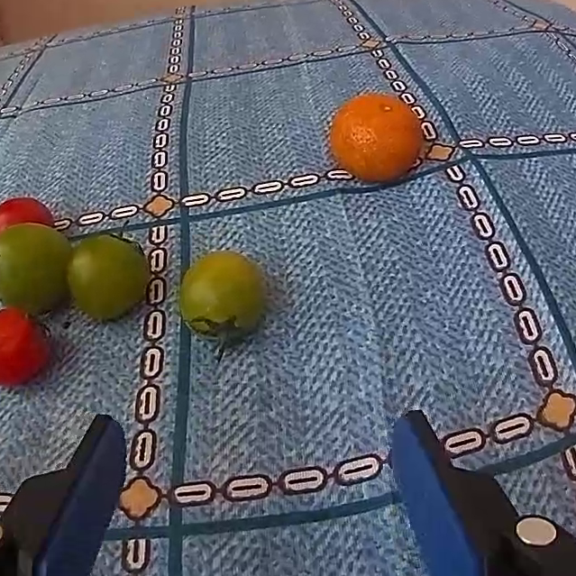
**Question:** Scanning the image column by column from left to right, which do you reach first, the red tomato located at (x=10, y=346) or the orange located at (x=376, y=136)?
**Answer:** The red tomato

**Question:** Which direction, left or right, is a sideways-moving arm going if it passes over the red tomato located at (x=10, y=346) before the orange located at (x=376, y=136)?
**Answer:** Right

**Question:** Cropping away the lower part of the picture bit by bit, which of the orange located at (x=376, y=136) or the lone green tomato located at (x=220, y=293) is the last to remain?
**Answer:** The orange

